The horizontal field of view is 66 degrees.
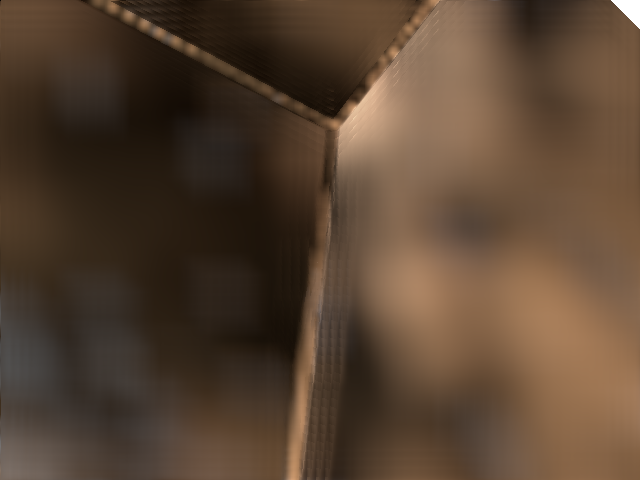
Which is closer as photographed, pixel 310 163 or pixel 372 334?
pixel 372 334

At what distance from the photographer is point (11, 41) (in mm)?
65

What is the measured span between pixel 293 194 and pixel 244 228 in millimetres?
12

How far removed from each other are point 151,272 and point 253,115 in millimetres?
35

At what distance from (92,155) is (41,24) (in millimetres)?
23

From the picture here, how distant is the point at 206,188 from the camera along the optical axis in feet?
0.224

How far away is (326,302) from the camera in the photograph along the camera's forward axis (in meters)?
0.064

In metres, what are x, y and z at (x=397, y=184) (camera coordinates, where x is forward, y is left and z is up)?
(0.059, -0.009, 0.007)

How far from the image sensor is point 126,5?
0.076 metres

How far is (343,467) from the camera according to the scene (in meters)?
0.046

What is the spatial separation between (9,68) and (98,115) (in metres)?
0.012

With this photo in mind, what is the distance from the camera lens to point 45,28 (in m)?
0.069

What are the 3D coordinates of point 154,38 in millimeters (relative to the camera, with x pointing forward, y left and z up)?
(78, 26, 32)

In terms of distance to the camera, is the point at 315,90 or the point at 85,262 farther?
the point at 315,90

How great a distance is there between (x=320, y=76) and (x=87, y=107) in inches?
1.45

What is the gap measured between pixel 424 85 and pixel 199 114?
0.034m

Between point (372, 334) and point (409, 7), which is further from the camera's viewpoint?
point (409, 7)

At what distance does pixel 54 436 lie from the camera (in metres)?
0.045

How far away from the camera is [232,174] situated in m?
0.072

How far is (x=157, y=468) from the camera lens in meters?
0.048

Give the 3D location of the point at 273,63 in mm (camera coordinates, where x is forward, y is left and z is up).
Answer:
(82, 8, 29)
